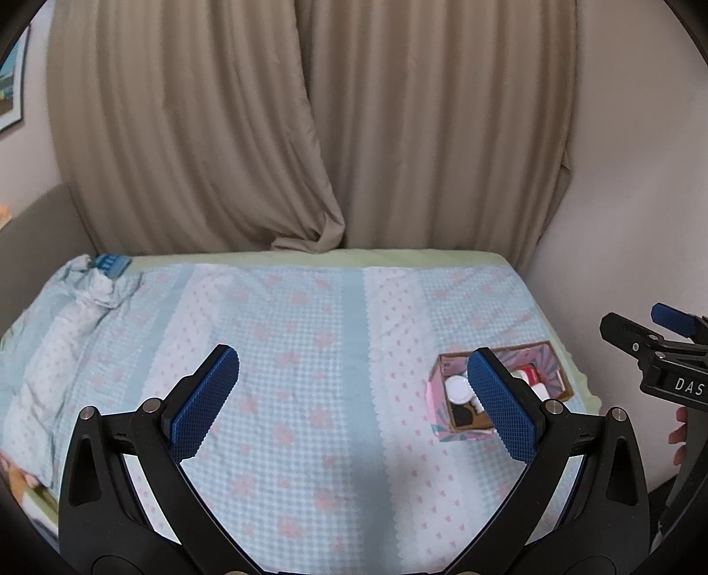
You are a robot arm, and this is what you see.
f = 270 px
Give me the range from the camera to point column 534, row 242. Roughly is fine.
92 cm
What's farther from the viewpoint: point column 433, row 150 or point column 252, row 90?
point column 433, row 150
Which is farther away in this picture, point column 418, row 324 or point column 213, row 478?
point column 418, row 324
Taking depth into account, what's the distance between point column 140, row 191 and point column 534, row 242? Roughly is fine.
157 cm
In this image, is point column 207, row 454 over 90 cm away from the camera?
no
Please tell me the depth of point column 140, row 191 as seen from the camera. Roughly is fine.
78 cm
